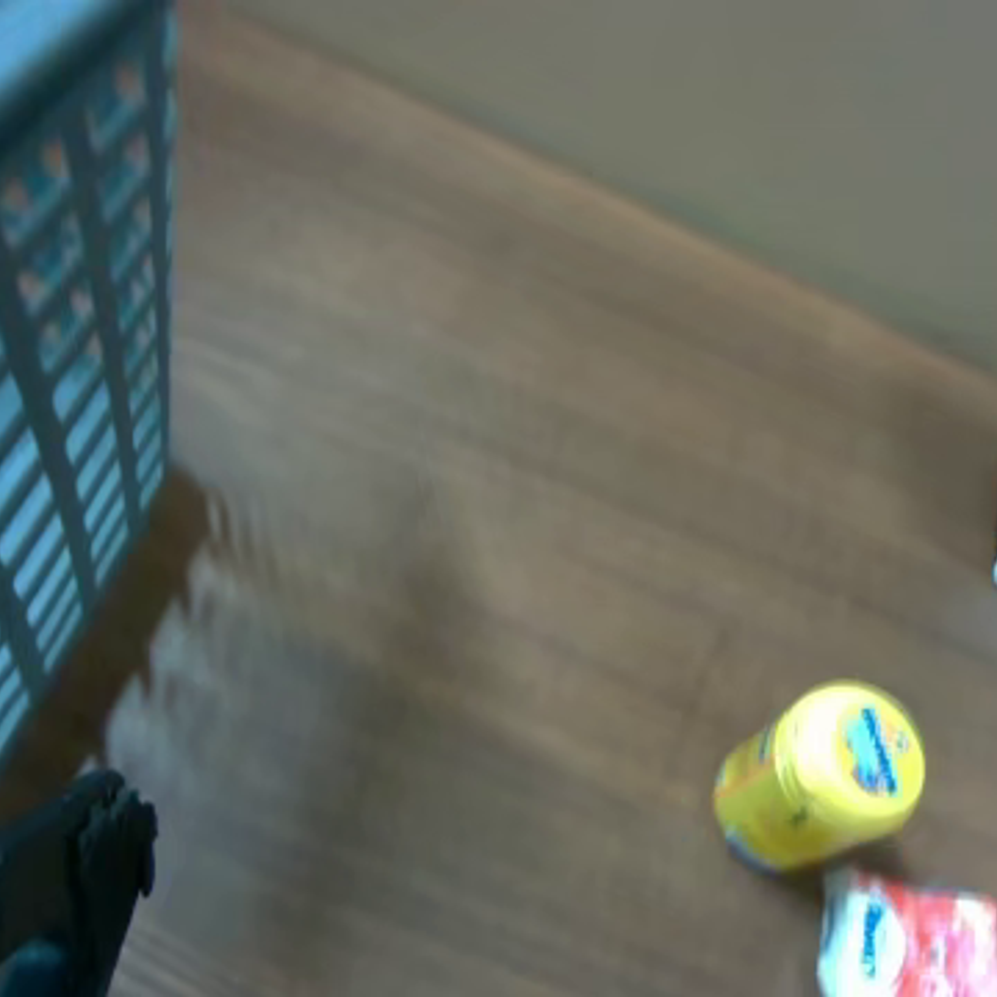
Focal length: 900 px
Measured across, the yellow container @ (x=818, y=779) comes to 5.6 cm.
